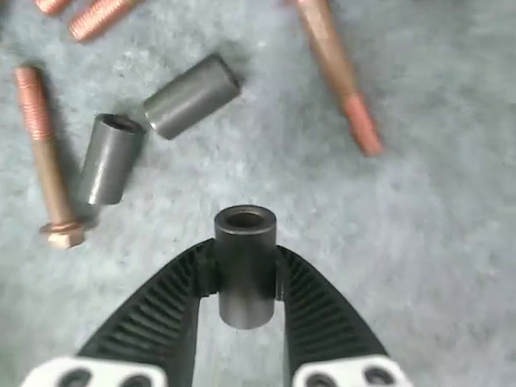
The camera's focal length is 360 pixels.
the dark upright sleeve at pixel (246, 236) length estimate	4.3 centimetres
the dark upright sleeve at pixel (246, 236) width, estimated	1.9 centimetres
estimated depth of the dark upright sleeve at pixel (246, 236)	11.1 centimetres
